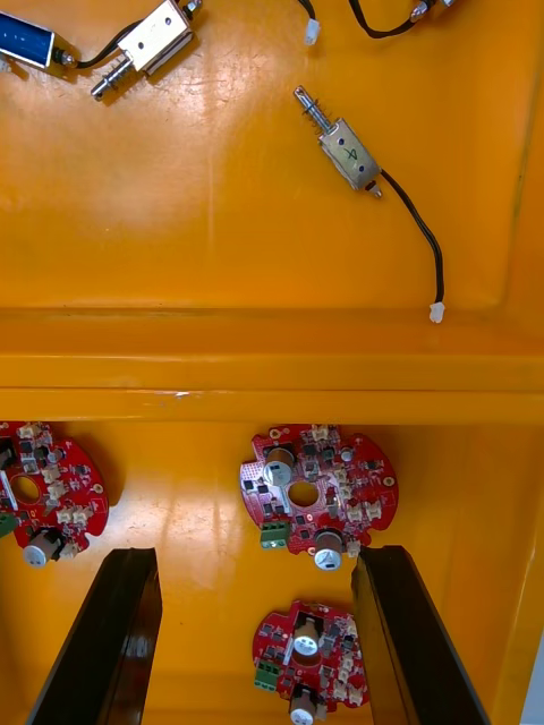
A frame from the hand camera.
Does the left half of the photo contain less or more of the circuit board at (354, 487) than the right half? Less.
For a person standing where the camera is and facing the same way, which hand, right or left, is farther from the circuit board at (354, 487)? Left.
